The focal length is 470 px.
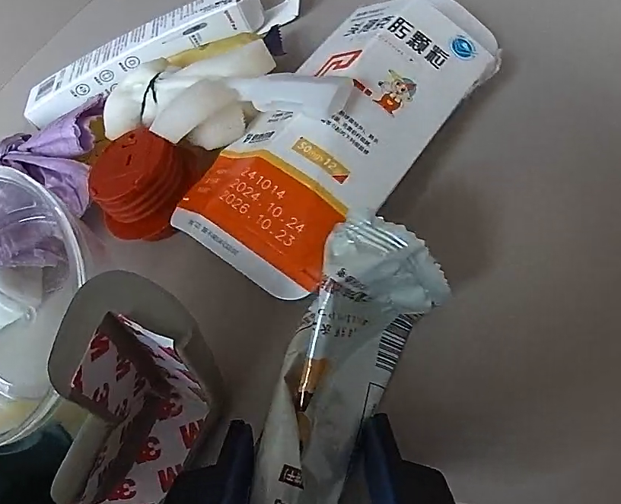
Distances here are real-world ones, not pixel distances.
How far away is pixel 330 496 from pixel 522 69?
0.179 meters

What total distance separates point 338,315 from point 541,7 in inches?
7.89

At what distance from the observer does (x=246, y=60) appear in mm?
152

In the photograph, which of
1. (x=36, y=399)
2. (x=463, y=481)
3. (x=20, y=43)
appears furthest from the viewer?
(x=20, y=43)

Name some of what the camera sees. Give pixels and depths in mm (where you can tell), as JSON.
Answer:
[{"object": "white carton", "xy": [134, 56]}, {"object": "silver snack wrapper", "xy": [301, 474], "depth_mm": 99}, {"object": "grey table", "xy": [575, 201], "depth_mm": 139}]

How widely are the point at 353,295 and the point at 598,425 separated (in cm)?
7.9

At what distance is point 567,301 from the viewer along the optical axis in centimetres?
12.4

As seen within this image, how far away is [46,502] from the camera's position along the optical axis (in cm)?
10.0

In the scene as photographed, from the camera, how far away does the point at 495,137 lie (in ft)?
0.524

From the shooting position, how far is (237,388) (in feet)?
0.453

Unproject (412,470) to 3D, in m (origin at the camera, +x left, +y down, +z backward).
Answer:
(-0.022, 0.045, -0.089)

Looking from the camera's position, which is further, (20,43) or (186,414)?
(20,43)

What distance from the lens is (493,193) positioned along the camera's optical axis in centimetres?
14.9

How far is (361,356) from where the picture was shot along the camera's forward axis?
0.113 m

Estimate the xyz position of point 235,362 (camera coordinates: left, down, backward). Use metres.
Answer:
(0.024, 0.034, -0.143)

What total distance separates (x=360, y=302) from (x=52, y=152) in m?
0.163

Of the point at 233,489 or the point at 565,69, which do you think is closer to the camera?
the point at 233,489

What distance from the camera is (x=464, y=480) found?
0.355 ft
